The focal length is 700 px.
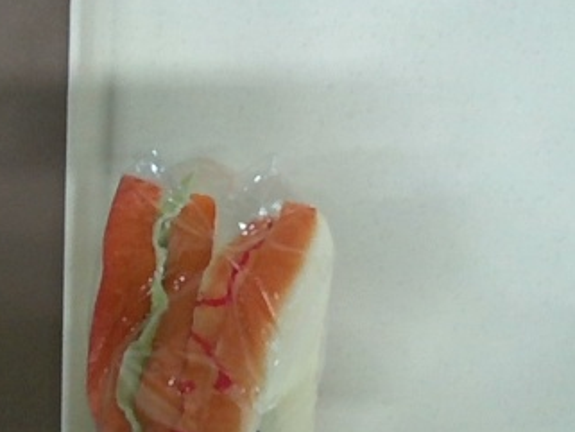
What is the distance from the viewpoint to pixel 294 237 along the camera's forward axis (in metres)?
0.17

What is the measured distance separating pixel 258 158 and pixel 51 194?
0.07 metres

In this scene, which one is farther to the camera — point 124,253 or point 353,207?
point 353,207

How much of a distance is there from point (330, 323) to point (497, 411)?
70 mm

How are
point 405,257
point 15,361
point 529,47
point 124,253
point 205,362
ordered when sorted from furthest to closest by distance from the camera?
1. point 15,361
2. point 405,257
3. point 529,47
4. point 124,253
5. point 205,362

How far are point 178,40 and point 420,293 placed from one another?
0.12m

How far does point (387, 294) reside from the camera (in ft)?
0.80

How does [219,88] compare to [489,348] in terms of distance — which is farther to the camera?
[489,348]

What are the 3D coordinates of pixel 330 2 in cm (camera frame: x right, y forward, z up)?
(1.3, 21.7, 6.7)

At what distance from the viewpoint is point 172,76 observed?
0.22 metres

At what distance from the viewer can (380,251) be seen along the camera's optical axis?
24.0cm

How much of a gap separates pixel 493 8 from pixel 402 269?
0.09m

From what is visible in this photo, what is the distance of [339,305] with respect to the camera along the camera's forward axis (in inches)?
9.67

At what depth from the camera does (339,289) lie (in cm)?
24.4

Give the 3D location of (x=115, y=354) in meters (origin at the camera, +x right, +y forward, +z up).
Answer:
(-0.037, 0.151, -0.030)

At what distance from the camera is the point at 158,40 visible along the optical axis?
22.1 cm

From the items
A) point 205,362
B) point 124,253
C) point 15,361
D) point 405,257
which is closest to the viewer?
point 205,362

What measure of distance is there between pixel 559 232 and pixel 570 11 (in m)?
0.07

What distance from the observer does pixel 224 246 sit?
166mm

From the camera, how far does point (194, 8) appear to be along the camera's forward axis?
0.22 m

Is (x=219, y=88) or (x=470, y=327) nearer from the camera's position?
(x=219, y=88)

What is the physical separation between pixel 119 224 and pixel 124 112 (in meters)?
0.07

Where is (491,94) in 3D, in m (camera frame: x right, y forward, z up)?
(0.066, 0.224, 0.039)
